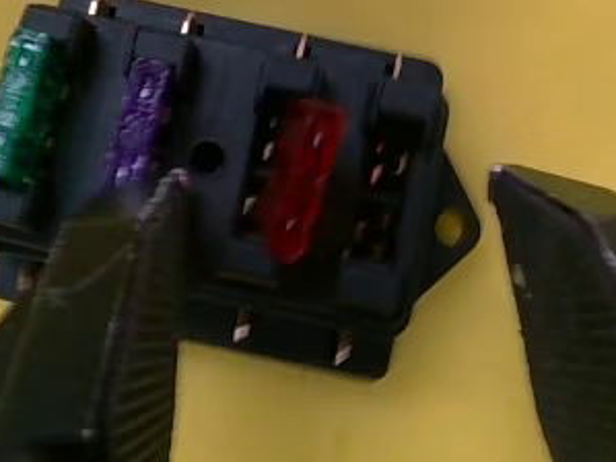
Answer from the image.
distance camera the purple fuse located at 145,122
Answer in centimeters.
Maybe 11.0 centimeters.
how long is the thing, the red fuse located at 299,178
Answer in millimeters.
Best guess, 22 millimeters.
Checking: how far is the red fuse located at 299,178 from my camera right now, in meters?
It's roughly 0.111 meters from the lens.
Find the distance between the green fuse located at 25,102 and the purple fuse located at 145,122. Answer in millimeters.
~17 millimeters
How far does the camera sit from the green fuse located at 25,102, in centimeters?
The green fuse located at 25,102 sits about 11.0 centimeters away.
